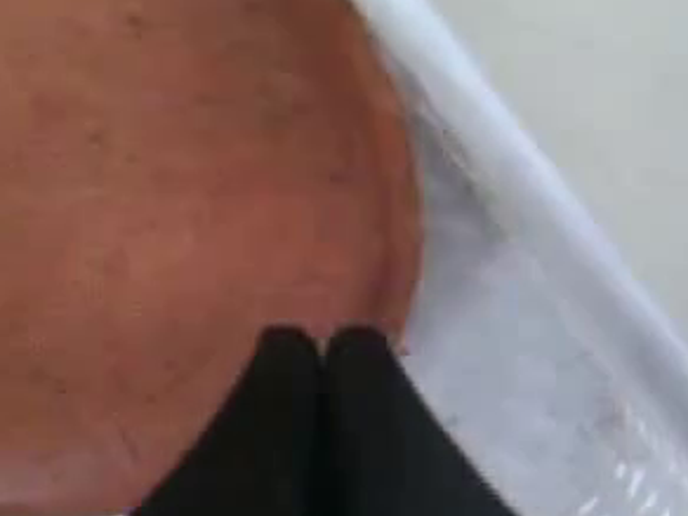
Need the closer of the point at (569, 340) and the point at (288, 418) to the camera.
The point at (288, 418).
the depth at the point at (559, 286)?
192 millimeters.
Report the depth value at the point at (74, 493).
175 millimeters.
